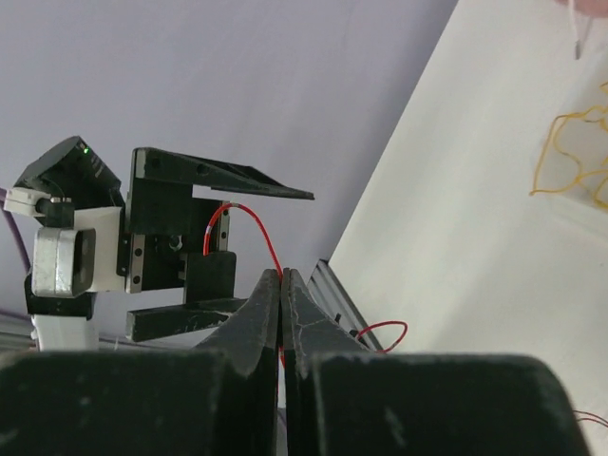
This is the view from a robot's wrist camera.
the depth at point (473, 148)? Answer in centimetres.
Roughly 57.2 centimetres from the viewpoint.
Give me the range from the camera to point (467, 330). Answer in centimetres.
That's 50.5 centimetres.
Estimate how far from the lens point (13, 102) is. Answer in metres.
Looks like 0.606 metres.
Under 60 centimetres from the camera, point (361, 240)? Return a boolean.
false
